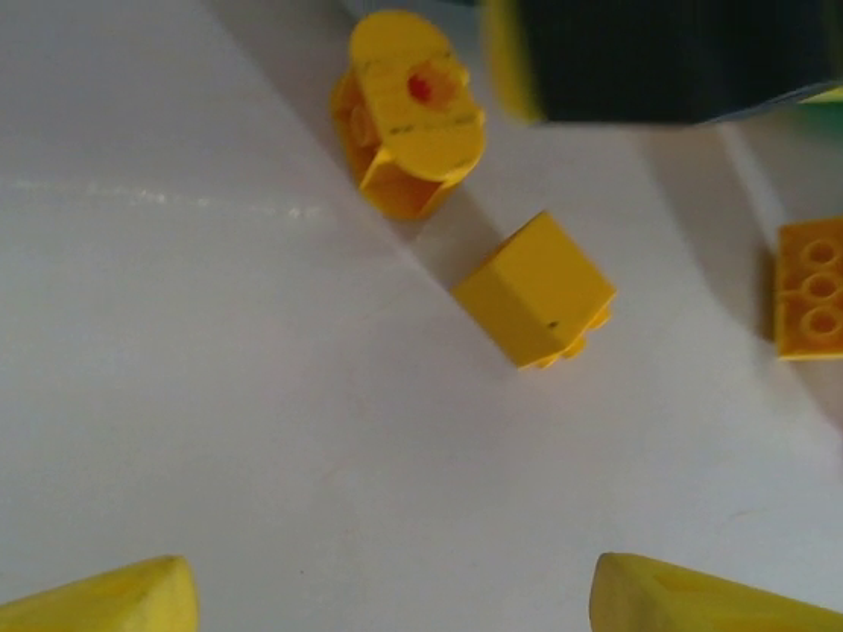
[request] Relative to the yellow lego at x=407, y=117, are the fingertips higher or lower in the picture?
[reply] Lower
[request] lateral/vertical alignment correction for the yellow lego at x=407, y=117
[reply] Right: 1 centimetre, then up: 6 centimetres
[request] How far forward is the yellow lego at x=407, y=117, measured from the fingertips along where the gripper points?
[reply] 14 centimetres
